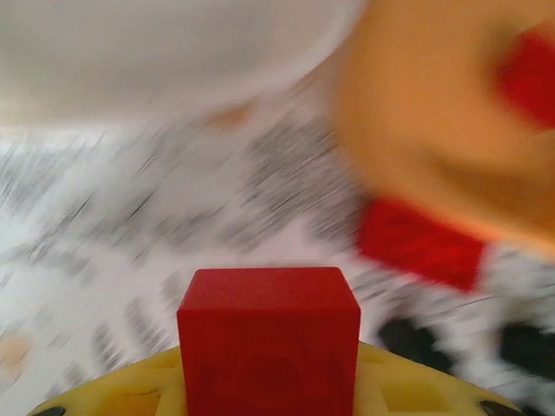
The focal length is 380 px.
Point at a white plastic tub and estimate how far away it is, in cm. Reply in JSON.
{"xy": [40, 56], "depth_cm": 16.0}
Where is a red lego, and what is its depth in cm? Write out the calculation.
Position in the image: (271, 334)
Edges: (183, 362), (356, 362)
Apparent size = 356 - 183 = 173 px
Real size ≈ 2.9 cm
Distance = focal length × real size / apparent size = 380 × 2.9 / 173 = 6.4 cm
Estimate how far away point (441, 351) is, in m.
0.175
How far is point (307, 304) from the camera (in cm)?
6.3
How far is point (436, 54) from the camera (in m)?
0.203
